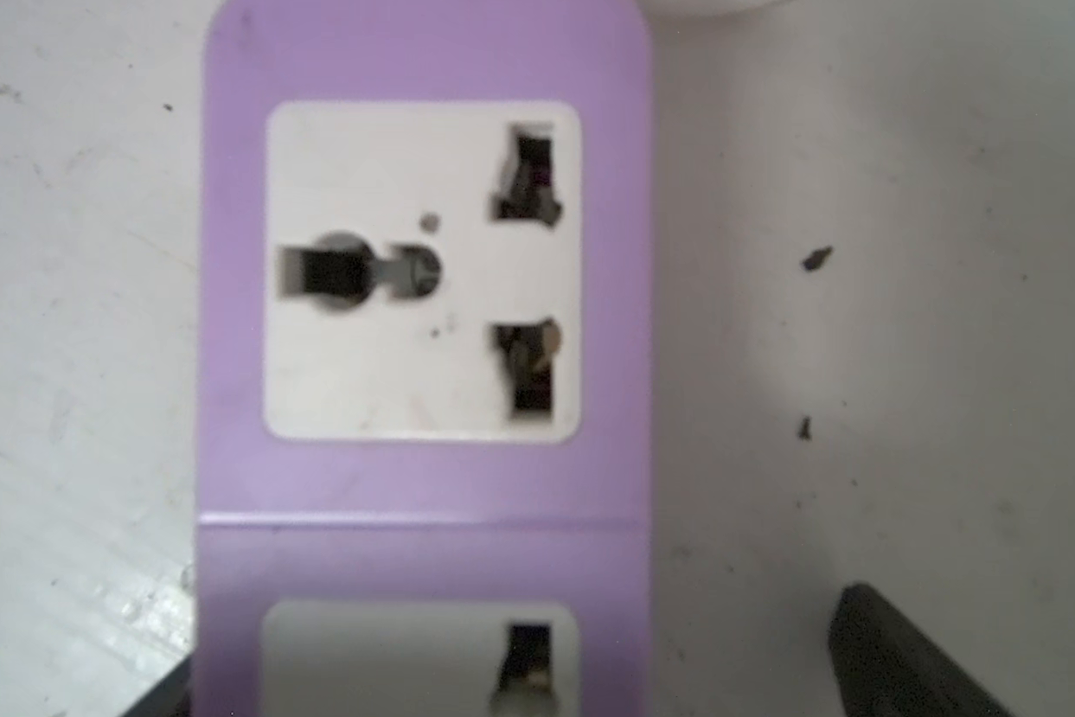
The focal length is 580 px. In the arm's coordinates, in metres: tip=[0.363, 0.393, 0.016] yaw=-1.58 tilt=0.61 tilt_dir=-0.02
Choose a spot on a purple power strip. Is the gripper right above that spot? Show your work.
Purple power strip: at (324, 519)
Where the gripper would land: (568, 607)
Error right in the image ~ -0.026 m
Error up in the image ~ 0.023 m
Image right, in the arm's axes = (cos(yaw), sin(yaw)) = (cos(-1.58), sin(-1.58)) = (-0.009, -1.000)
Image up, in the arm's axes = (-sin(yaw), cos(yaw)) = (1.000, -0.009)
Move = error right * image right + error up * image up = -0.026 * (-0.009, -1.000) + 0.023 * (1.000, -0.009) = (0.023, 0.026) m
New position = tip + move = (0.363, 0.393) + (0.023, 0.026) = (0.386, 0.419) m
Length of the move = sqrt(0.023**2 + 0.026**2) = 0.035 m
Lined up (within 0.02 m)? 0.035 >= 0.02, so no
